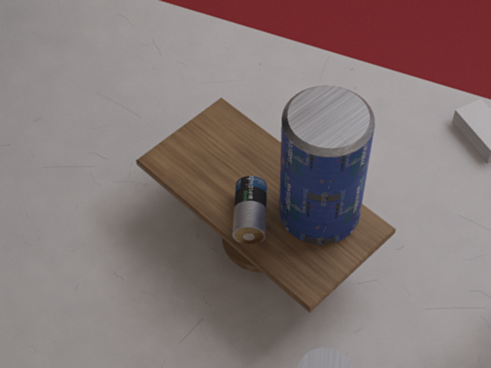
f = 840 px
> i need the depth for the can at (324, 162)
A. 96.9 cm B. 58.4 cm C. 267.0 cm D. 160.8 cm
B. 58.4 cm
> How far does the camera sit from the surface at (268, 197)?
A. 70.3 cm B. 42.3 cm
A. 70.3 cm
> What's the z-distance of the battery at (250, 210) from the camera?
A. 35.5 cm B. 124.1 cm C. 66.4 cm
C. 66.4 cm
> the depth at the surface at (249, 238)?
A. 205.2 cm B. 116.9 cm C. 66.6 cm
C. 66.6 cm
